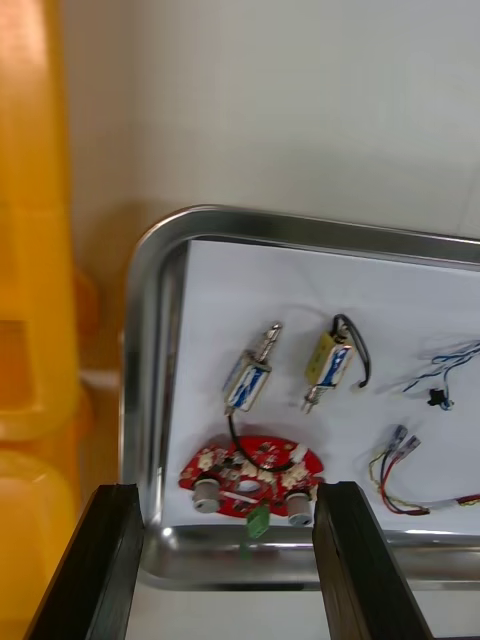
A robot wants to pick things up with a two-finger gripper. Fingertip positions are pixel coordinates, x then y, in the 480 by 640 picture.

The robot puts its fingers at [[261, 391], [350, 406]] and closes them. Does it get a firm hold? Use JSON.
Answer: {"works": false, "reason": "slips"}

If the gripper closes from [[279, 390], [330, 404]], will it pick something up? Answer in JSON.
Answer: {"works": false, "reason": "slips"}

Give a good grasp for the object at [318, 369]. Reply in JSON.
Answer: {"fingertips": [[291, 359], [350, 377]]}

